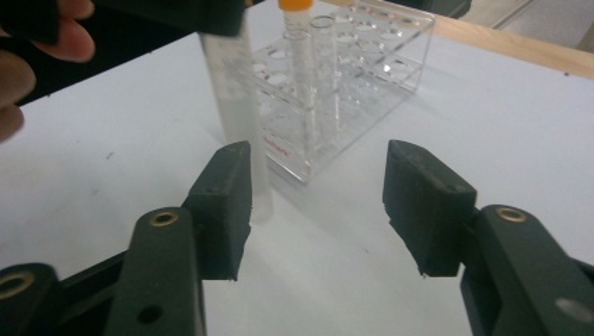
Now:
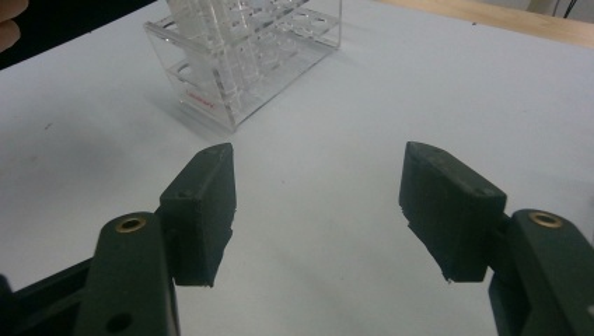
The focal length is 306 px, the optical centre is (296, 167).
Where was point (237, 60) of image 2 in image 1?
[325, 111]
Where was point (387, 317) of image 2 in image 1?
out of view
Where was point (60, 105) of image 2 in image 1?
[122, 133]
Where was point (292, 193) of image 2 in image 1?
[379, 269]
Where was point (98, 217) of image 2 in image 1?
hidden
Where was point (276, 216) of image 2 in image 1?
[364, 296]
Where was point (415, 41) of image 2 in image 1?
[501, 91]
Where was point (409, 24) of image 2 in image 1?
[492, 70]
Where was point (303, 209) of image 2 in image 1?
[394, 290]
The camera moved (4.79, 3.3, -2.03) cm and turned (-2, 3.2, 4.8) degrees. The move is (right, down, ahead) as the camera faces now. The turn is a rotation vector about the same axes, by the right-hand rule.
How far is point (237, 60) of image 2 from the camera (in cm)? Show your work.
Same point in image 1: (325, 111)
Lens distortion: small
Corrected for the turn = (325, 111) rotated by (2, -3.2, -4.8) degrees = (303, 99)
Parallax in x = 303 - 237 = 66 px
Pixels from centre = 303 - 296 = 7 px
Depth = (focal length · move right - pixels from centre · move ahead) / parallax = (306 · 4.79 - 7 · (-2.03)) / 66 = (1465.74 - (-14.21)) / 66 = 1479.95 / 66 = 22.4 cm
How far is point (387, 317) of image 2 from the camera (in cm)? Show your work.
Same point in image 1: out of view, so can't triangulate
Depth by eye ≈ 15.7 cm
